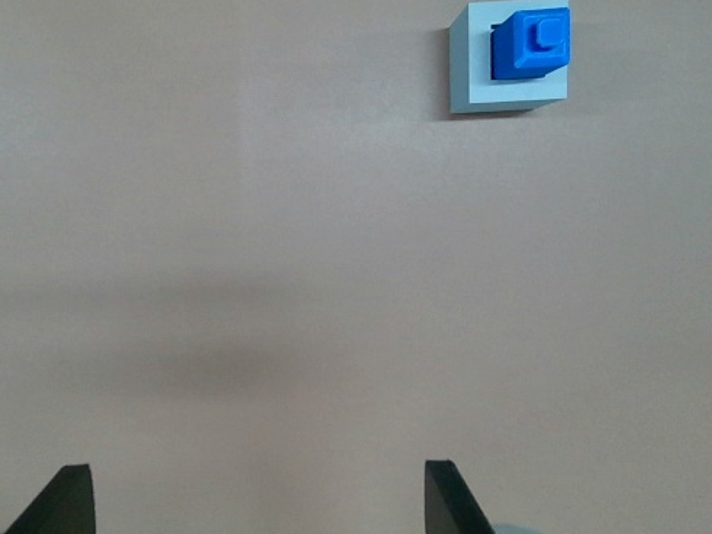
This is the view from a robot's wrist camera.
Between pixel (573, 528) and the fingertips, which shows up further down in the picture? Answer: Pixel (573, 528) is further down in the picture.
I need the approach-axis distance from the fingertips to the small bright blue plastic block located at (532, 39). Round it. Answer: The small bright blue plastic block located at (532, 39): 33 centimeters.
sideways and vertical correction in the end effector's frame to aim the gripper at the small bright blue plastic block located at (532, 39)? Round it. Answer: The in-plane displacement from the gripper axis to the small bright blue plastic block located at (532, 39) amounts to 20 centimeters right and 20 centimeters up.
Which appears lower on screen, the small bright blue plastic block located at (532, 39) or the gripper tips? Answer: The gripper tips are lower in the photo.
